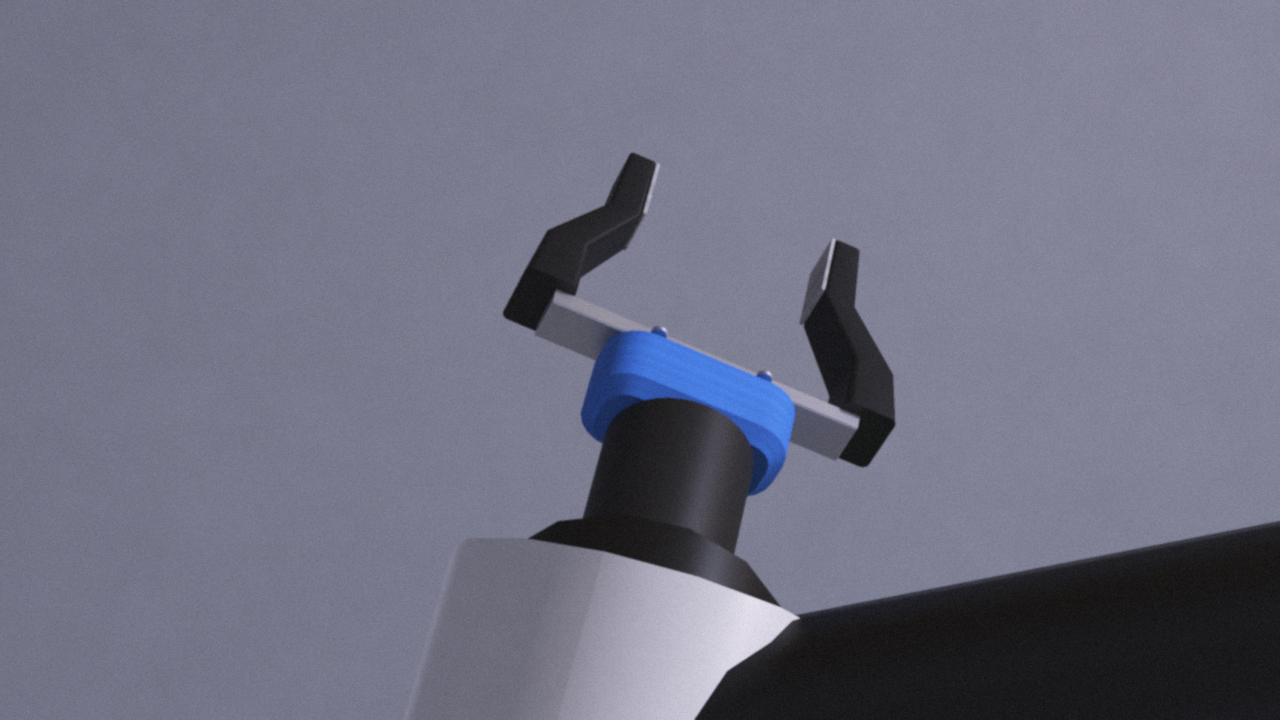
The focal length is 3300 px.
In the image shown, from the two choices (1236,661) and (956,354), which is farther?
(956,354)

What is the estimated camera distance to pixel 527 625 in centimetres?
82.7

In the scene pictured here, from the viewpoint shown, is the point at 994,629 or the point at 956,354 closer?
the point at 994,629

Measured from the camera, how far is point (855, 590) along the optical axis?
2.178 meters

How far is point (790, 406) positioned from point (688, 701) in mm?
171

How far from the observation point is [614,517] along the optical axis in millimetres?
884

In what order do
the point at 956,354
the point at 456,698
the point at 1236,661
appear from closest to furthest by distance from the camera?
1. the point at 1236,661
2. the point at 456,698
3. the point at 956,354

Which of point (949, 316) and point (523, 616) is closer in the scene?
point (523, 616)

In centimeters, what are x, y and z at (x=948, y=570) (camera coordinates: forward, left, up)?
(218.1, -20.4, -13.9)

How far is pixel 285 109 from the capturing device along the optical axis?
7.431 feet

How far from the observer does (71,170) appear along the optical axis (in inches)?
88.72

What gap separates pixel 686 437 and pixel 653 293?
130.0cm

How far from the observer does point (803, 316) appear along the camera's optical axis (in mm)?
1026

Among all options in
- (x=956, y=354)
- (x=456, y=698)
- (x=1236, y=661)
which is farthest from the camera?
(x=956, y=354)

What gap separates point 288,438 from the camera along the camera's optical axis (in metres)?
2.204

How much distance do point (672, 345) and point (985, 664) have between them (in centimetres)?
19.5

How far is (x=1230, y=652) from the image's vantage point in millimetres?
782

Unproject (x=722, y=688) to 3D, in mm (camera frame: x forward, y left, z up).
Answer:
(822, -21, -82)

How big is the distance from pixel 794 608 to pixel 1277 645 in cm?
139.9

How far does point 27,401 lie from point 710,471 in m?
1.352

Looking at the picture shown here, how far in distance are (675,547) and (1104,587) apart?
0.126 meters

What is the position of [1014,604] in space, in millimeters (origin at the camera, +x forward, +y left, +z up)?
(811, -92, -60)

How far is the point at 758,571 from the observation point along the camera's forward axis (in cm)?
218.1
